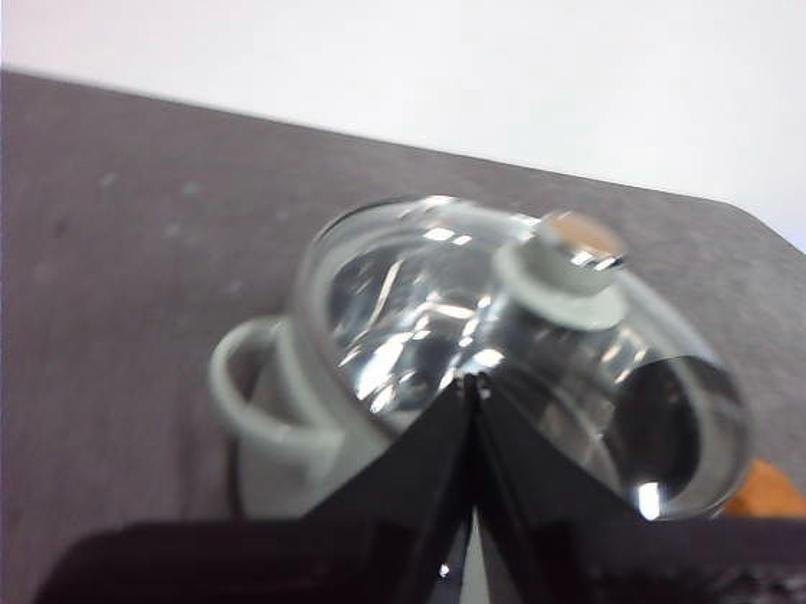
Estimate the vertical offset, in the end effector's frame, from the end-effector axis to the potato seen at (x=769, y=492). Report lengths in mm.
Down by 237 millimeters
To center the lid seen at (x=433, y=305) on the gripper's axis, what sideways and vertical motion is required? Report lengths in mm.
Left by 24 millimeters, down by 98 millimeters
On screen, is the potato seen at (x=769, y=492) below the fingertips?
Yes
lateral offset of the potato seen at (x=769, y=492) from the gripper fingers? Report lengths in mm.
Right by 206 millimeters
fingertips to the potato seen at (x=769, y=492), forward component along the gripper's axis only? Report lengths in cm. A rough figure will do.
Approximately 26 centimeters
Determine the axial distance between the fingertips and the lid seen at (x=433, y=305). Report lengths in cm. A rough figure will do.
Approximately 26 centimeters
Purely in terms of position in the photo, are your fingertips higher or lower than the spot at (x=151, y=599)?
Higher
